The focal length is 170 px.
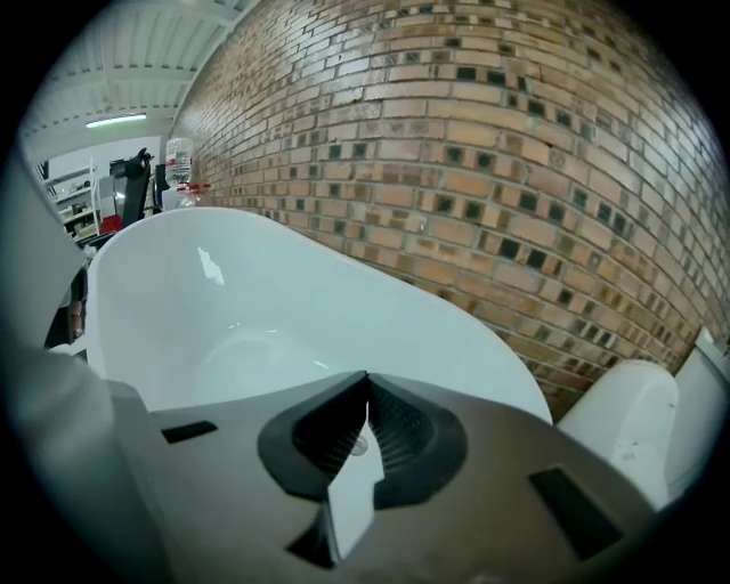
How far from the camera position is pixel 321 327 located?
0.611m

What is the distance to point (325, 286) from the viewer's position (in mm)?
582

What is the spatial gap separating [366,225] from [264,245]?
1.483 ft

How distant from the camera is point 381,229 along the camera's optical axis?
48.6 centimetres

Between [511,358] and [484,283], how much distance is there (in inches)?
7.85

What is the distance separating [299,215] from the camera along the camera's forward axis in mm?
619

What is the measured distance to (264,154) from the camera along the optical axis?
1.951 ft

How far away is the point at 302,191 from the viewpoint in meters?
0.569

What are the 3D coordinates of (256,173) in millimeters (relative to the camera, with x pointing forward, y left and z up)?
(661, 525, 553)

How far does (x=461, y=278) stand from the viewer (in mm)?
427

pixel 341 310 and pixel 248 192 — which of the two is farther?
pixel 248 192

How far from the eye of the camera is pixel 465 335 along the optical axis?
37.6cm

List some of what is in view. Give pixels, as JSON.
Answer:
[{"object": "drain stopper", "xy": [357, 446]}]

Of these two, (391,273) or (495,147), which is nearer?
(495,147)

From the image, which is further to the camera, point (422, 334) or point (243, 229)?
point (243, 229)

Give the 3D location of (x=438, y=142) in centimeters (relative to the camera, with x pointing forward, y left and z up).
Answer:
(32.4, -17.8, 35.4)

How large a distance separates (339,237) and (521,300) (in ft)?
1.892

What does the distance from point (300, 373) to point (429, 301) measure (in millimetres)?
515
